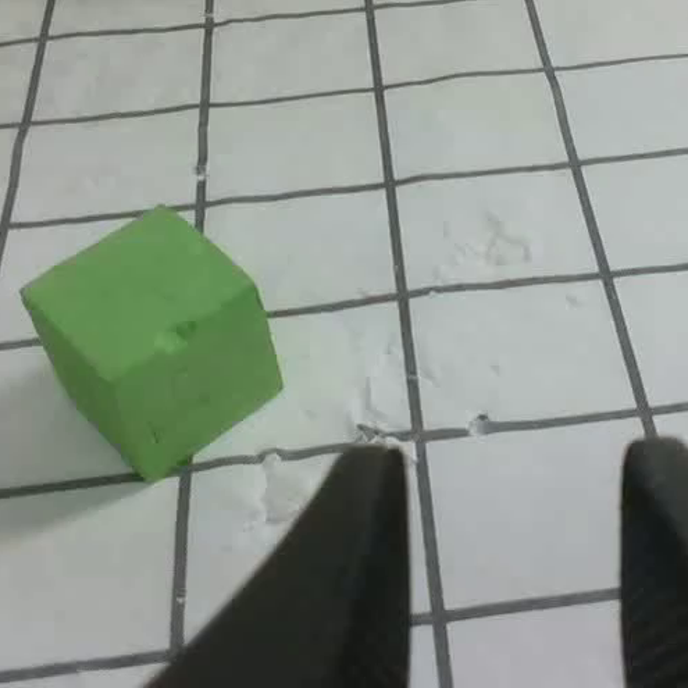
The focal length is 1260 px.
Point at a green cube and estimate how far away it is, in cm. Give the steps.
Position in the image: (154, 338)
Edge pixels: (98, 239), (221, 436)
Span in pixels = √((221 − 98)² + (436 − 239)²) = 232 px
True span ≈ 4.8 cm
Distance = focal length × true span ÷ span in pixels = 1260 × 4.8 ÷ 232 = 26.1 cm
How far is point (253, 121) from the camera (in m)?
0.34
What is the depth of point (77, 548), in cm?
24.7
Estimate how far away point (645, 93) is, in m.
0.34
